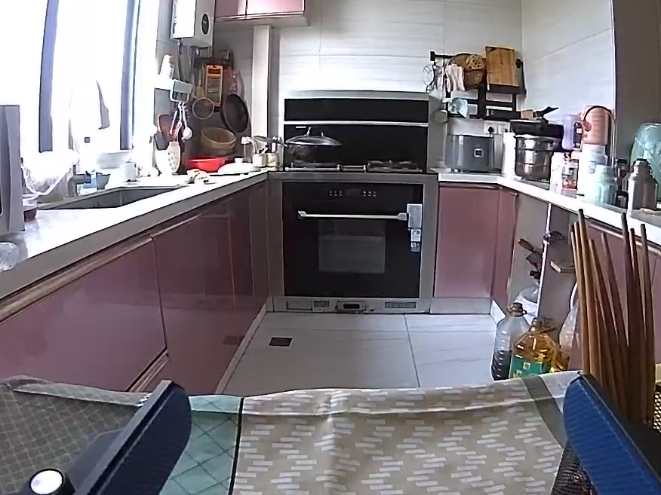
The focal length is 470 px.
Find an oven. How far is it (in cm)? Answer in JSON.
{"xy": [355, 243], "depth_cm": 249.3}
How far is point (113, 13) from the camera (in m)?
1.778
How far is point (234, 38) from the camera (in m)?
2.665
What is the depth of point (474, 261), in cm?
253.2
